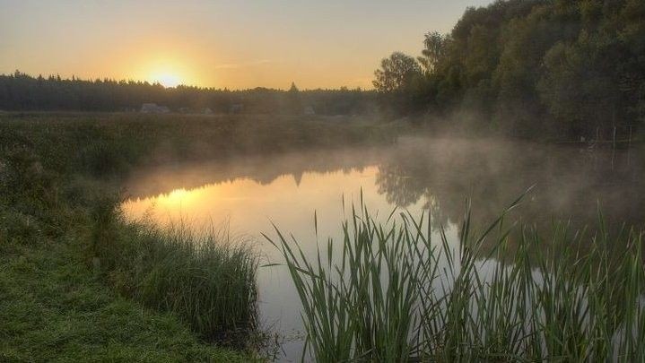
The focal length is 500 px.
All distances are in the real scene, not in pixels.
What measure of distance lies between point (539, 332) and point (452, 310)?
741 mm

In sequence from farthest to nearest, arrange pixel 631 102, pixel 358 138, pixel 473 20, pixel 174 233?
pixel 473 20 > pixel 358 138 > pixel 631 102 > pixel 174 233

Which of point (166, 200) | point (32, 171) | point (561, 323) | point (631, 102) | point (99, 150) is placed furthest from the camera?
point (631, 102)

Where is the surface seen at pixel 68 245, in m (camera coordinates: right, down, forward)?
(-4.87, 1.22, 9.60)

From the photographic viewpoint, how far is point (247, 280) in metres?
7.96

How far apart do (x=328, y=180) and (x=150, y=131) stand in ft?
39.2

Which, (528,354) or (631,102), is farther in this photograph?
(631,102)

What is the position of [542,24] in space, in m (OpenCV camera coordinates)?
(15.60, -11.14, 35.50)

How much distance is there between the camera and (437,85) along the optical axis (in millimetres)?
56219

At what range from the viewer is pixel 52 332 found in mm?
6043

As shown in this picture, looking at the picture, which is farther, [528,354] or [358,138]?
[358,138]

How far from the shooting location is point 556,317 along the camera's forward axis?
4379 mm

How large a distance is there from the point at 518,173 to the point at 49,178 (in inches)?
824

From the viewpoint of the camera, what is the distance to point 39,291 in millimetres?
7238

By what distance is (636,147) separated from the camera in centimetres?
3148

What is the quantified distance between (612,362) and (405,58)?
7639cm

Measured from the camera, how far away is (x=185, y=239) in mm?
9391

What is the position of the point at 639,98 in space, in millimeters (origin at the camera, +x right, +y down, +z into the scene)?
(17641, -4648, 27859)

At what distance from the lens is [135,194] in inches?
766

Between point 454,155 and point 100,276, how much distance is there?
31.1 m

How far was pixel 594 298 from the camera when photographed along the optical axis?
3859 millimetres

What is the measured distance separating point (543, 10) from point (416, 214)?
28251 mm
